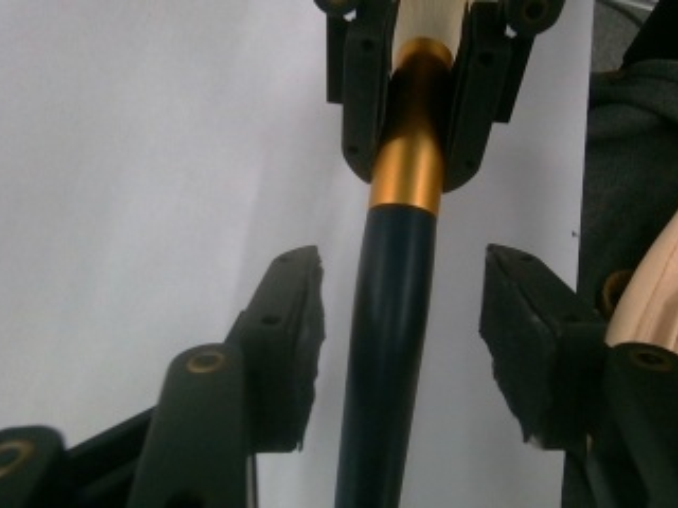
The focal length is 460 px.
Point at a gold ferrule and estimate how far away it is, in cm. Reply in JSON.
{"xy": [409, 164], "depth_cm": 10.6}
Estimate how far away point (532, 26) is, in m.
0.091
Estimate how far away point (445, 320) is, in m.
0.161
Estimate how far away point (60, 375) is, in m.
0.139
